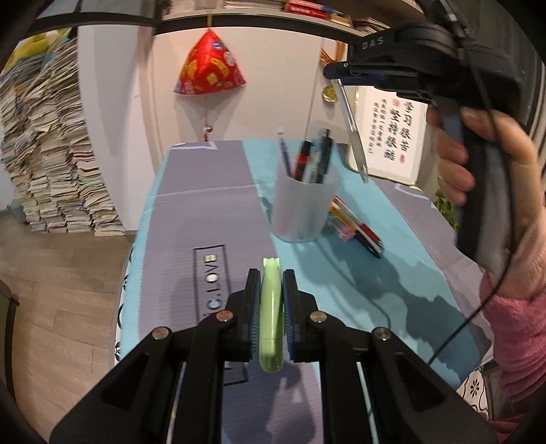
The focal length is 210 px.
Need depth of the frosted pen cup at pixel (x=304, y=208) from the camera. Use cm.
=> 23 centimetres
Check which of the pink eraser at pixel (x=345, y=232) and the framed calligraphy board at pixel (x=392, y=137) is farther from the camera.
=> the framed calligraphy board
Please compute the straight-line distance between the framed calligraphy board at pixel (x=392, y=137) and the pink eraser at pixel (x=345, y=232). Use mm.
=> 290 millimetres
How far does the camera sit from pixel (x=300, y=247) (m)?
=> 0.27 metres
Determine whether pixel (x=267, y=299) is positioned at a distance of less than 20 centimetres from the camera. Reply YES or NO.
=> YES
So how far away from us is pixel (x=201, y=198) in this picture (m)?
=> 0.31 metres
